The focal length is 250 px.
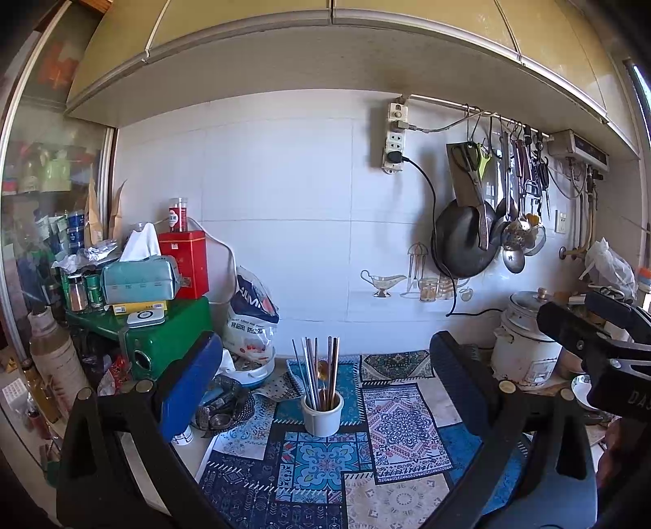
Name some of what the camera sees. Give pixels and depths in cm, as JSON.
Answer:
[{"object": "patterned patchwork mat", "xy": [391, 431], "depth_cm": 47.6}, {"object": "round white ceramic cup", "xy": [322, 415], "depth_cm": 44.4}]

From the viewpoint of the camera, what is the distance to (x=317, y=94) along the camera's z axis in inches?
23.16

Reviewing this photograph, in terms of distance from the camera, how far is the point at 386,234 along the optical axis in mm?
665

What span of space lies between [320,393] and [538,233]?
779 millimetres

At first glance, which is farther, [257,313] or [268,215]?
[268,215]

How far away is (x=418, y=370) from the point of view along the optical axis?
0.714m

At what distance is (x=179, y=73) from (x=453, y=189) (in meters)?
0.794

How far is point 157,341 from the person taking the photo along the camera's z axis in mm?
417

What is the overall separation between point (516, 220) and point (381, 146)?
43.8 centimetres

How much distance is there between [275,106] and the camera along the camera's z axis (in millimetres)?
598

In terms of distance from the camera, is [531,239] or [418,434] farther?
[531,239]

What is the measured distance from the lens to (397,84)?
1.675 feet

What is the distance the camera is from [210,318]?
66.7cm

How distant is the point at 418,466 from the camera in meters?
0.361

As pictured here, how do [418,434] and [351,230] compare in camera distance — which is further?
[351,230]

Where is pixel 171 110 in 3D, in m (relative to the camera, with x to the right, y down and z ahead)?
(-0.509, -0.499, 0.590)

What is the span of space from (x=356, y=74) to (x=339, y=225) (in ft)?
1.332

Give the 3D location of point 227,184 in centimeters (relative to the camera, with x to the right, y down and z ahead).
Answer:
(-28.0, -22.0, 64.7)
